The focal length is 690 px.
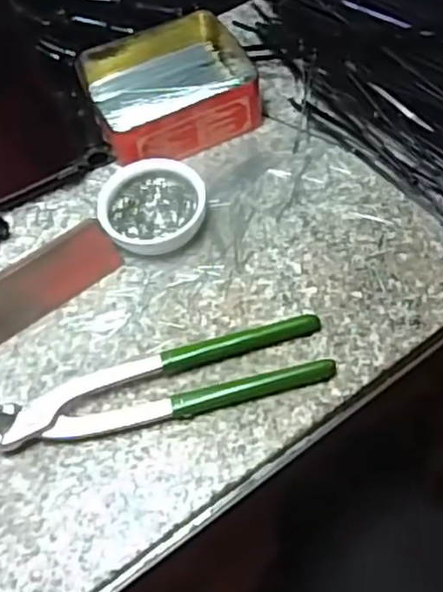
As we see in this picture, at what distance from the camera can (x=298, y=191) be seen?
500 millimetres

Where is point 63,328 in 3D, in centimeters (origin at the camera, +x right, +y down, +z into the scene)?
(-10.2, 2.0, 46.3)

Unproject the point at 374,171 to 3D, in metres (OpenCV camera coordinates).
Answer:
(0.114, -0.093, 0.503)

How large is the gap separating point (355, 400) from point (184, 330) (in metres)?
0.117

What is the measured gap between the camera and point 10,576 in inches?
15.32

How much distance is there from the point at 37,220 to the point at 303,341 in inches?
8.49

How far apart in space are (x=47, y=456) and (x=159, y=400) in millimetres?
70

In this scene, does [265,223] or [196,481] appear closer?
[196,481]

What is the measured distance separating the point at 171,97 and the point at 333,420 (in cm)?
29.1

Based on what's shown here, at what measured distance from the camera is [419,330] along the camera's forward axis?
1.424 feet

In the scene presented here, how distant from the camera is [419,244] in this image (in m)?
0.466

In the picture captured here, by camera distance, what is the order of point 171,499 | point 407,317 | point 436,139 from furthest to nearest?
point 436,139 → point 407,317 → point 171,499

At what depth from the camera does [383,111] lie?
504 millimetres

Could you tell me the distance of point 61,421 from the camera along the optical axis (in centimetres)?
42.3

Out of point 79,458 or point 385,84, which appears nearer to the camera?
point 79,458

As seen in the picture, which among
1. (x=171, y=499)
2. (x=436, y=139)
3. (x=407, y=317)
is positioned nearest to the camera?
(x=171, y=499)

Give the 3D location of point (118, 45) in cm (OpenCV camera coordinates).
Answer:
(-8.3, -20.1, 54.4)

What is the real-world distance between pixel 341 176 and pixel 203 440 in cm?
21.7

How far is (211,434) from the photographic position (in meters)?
0.415

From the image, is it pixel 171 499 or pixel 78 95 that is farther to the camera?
pixel 78 95

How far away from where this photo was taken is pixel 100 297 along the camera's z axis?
0.471 m

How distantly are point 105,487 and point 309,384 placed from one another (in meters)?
0.130

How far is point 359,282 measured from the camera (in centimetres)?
45.7
